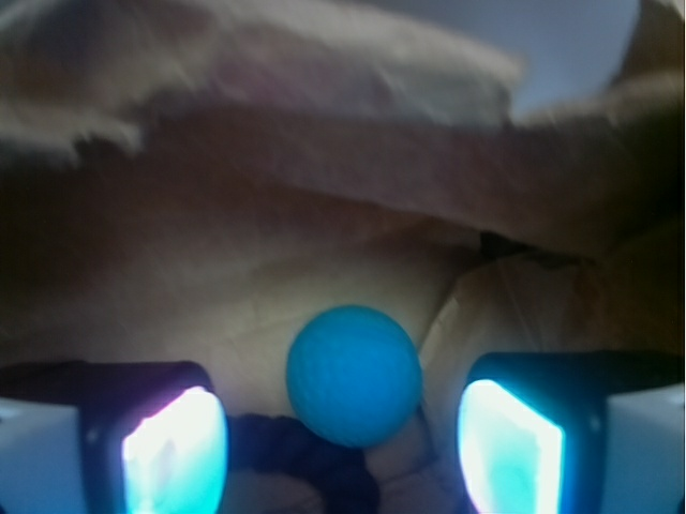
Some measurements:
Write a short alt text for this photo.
A round blue ball rests on crumpled brown paper between two glowing gripper fingers.

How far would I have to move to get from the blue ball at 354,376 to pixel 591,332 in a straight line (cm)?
approx. 9.4 centimeters

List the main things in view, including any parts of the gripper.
blue ball, crumpled brown paper, two gripper fingers

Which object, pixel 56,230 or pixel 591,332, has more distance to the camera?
pixel 591,332

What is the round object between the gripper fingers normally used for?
playing games or sports

